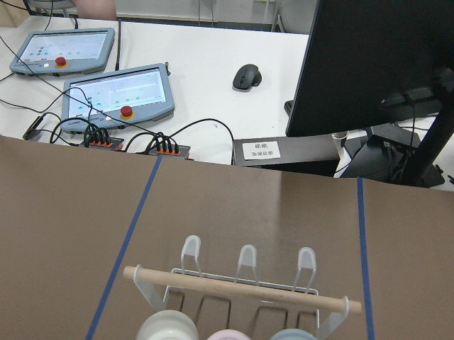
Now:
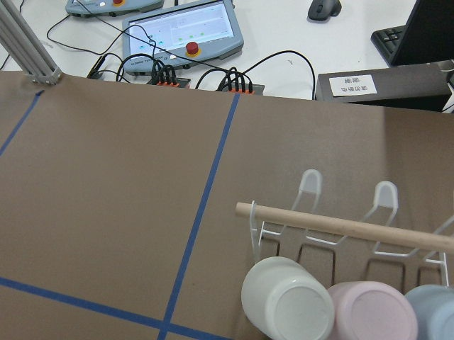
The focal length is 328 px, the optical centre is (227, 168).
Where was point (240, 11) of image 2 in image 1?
[174, 78]
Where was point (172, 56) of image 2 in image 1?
[107, 117]
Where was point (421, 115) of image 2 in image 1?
[310, 179]
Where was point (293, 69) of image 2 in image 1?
[217, 132]
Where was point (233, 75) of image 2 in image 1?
[160, 138]
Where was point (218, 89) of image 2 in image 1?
[145, 151]
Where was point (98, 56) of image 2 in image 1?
[37, 114]
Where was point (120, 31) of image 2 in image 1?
[60, 92]
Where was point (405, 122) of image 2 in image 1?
[297, 184]
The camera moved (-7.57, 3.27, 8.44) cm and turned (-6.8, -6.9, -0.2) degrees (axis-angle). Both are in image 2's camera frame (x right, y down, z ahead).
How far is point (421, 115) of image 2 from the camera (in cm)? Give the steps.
Same point in image 1: (310, 179)
Lens distortion: small
With the camera's turn undone = (310, 179) rotated by (6.8, 6.9, 0.2) degrees = (354, 140)
Shift in x = 354 - 421 = -67 px
Pixels from centre = 354 - 227 = 127 px
Depth = (focal length · move right - pixels from centre · move ahead) / shift = (328 · (-7.57) - 127 · 8.44) / (-67) = (-2482.96 - 1071.88) / (-67) = -3554.84 / (-67) = 53.1 cm
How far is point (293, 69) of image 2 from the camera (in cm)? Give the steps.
Same point in image 1: (217, 132)
Lens distortion: small
With the camera's turn undone = (217, 132) rotated by (6.8, 6.9, 0.2) degrees = (257, 92)
Shift in x = 257 - 293 = -36 px
Pixels from centre = 257 - 227 = 30 px
Depth = (focal length · move right - pixels from centre · move ahead) / shift = (328 · (-7.57) - 30 · 8.44) / (-36) = (-2482.96 - 253.2) / (-36) = -2736.16 / (-36) = 76.0 cm
